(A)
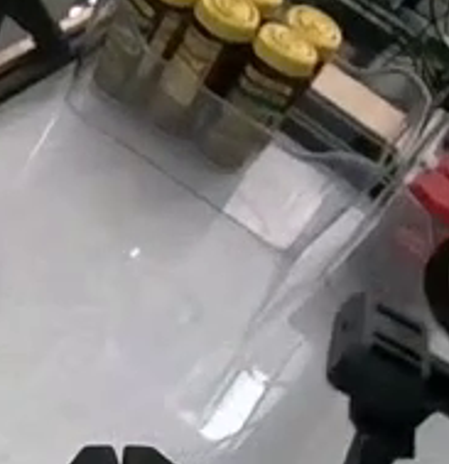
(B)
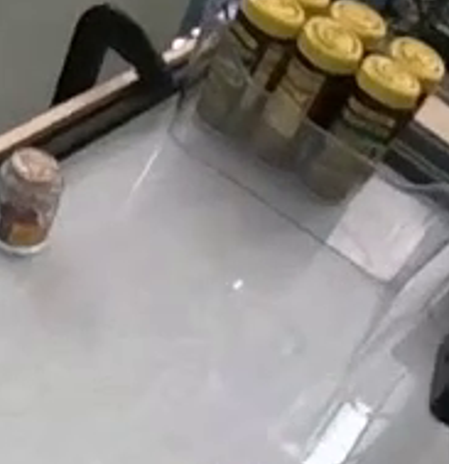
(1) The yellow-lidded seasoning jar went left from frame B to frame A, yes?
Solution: yes
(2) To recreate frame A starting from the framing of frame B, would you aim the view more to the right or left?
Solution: right
